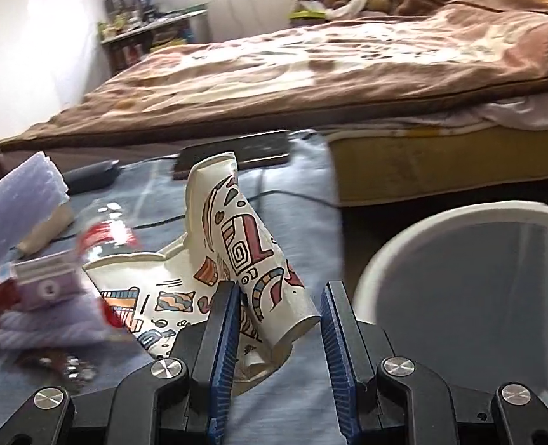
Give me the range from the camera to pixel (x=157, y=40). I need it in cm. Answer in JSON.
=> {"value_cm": 247}
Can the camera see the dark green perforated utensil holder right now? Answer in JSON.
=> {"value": false}
